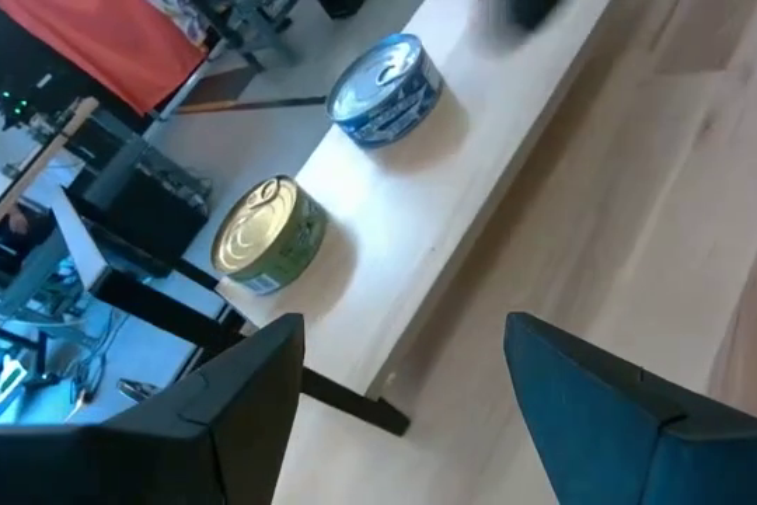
How far must I push the gripper forward so the fingertips line up with the gold-lidded can located at [271, 233]? Use centimetres. Number only. 19.6
Is the gold-lidded can located at [271, 233] found on the right side of the jaws from the camera's view? no
In the wrist-mounted camera's frame, is an up or a down shift needed to point at the blue-labelled albacore tuna tin located at [386, 91]? up
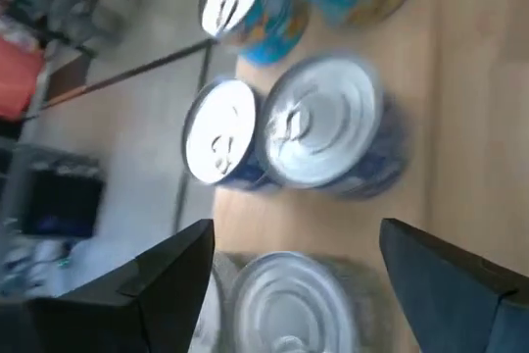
How far must I push the gripper forward so the fingertips line up with the lid located at [293, 317]? Use centimetres. Number only. 3.7
Is the blue tin located at [261, 25] found on the right side of the jaws from the camera's view? no
In the wrist-mounted camera's frame, is an up or a down shift needed to point at the lid located at [293, 317]? down
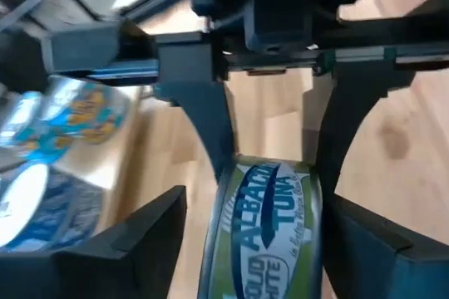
How far must I push the gripper forward so the fingertips line up with the blue tin located at [46, 213]? Use centimetres. Number only. 10.2
Is the blue tin located at [46, 213] found on the right side of the jaws from the camera's view? no
In the wrist-mounted camera's frame, is an up or a down shift needed to point at the lid located at [15, 211]? down
